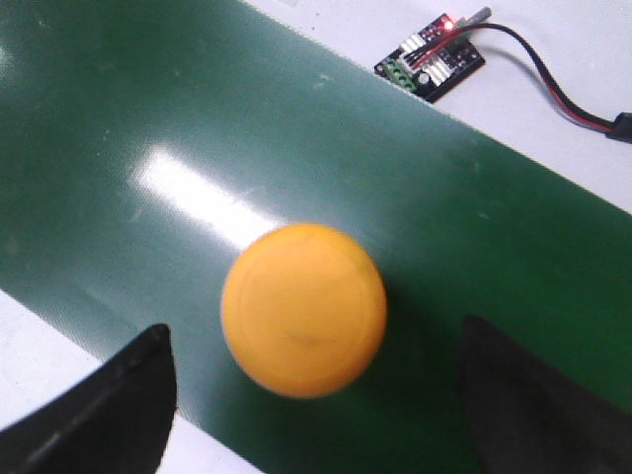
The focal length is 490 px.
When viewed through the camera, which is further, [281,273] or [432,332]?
[432,332]

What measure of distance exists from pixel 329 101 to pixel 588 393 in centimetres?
13.9

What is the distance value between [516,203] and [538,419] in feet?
0.38

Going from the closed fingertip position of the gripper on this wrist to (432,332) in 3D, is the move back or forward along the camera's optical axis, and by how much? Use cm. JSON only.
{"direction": "forward", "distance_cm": 6.0}

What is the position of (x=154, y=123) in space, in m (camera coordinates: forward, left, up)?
(0.194, 0.063, 0.040)

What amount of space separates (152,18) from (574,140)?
0.21 metres

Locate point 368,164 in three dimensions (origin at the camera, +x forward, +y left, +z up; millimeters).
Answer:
(186, -21, 23)

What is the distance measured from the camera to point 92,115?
0.646 feet

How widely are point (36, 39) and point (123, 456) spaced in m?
0.18

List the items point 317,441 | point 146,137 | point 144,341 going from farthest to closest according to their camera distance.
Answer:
point 146,137, point 317,441, point 144,341

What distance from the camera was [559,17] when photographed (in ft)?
0.86

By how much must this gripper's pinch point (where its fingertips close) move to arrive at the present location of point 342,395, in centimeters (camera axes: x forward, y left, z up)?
(5.9, -0.7, -2.9)

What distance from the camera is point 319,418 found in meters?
0.17

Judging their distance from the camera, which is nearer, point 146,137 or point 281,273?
point 281,273

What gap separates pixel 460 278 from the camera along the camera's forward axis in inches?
7.02

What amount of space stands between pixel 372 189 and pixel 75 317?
0.12 m

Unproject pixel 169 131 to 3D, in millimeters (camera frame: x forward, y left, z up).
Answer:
(193, 57, 37)

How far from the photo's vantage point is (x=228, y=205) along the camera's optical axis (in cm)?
18.7

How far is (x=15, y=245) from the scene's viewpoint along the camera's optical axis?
0.19m

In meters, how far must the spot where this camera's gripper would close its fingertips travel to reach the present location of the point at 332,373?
0.004

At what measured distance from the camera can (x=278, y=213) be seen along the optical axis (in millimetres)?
186

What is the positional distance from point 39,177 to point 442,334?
0.17m

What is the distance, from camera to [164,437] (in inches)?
4.19

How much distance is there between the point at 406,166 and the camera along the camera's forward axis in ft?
0.61

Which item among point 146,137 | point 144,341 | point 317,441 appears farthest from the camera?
point 146,137

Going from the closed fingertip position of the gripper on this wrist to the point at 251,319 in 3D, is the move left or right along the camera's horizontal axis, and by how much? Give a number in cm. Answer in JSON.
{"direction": "left", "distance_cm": 1.8}

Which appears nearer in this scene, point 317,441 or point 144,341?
point 144,341
